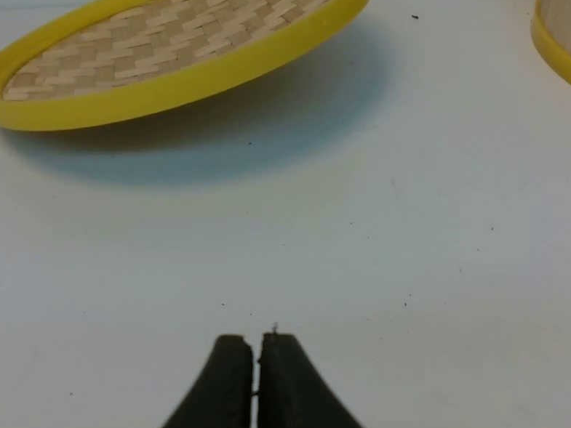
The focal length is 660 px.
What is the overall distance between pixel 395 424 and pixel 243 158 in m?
0.187

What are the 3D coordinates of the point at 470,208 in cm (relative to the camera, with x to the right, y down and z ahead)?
(9.8, -0.3, 35.5)

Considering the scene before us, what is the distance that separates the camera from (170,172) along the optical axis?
15.02 inches

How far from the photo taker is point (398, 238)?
1.108ft

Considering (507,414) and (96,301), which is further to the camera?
(96,301)

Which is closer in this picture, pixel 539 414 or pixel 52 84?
pixel 539 414

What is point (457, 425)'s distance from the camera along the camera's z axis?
0.849ft

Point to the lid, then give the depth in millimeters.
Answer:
(181,37), 460 millimeters

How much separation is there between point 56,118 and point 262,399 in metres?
0.269

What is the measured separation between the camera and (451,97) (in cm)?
43.9

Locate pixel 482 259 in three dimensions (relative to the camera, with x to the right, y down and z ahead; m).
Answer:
(0.095, 0.022, 0.327)

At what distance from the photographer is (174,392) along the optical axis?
0.269 meters

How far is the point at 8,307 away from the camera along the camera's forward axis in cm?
30.4

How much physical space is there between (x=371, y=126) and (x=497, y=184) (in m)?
0.086

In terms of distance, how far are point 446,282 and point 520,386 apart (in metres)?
0.060

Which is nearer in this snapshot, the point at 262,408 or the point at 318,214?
the point at 262,408

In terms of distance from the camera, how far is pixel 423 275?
31.8 cm

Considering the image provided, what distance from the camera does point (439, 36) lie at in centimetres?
50.4
